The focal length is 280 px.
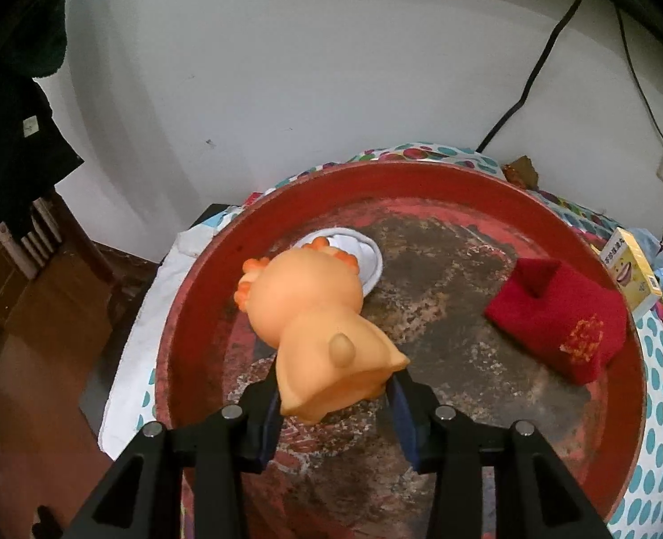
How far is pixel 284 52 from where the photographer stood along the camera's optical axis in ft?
0.928

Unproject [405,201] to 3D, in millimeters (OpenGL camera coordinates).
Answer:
(69, 65, -247)

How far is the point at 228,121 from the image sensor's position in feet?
1.294

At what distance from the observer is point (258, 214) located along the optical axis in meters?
0.199

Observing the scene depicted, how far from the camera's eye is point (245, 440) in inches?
2.64

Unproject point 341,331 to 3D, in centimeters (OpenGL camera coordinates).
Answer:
(0.3, -2.1, -9.1)

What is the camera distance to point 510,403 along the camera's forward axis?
12.5cm

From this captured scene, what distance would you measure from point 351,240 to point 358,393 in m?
0.089

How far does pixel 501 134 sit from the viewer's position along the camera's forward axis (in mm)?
267

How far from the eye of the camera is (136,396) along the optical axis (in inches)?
10.81

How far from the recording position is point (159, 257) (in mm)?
869

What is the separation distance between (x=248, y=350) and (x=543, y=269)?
0.206 meters

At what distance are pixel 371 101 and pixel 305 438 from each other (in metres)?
0.363

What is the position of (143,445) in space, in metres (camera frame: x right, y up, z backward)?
(-0.055, -0.049, -0.053)

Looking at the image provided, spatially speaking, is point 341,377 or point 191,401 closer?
point 341,377

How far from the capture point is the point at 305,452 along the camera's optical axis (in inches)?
4.77

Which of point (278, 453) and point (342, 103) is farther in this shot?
point (342, 103)

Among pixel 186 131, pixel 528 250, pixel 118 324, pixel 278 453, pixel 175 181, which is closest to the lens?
pixel 278 453

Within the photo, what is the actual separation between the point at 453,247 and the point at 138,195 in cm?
80.6

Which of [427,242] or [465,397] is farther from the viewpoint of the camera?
[427,242]

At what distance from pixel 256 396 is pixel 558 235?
0.847 ft

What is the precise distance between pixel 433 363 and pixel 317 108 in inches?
13.72

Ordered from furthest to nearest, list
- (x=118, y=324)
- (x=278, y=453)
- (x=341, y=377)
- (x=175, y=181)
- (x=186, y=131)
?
1. (x=175, y=181)
2. (x=186, y=131)
3. (x=118, y=324)
4. (x=278, y=453)
5. (x=341, y=377)
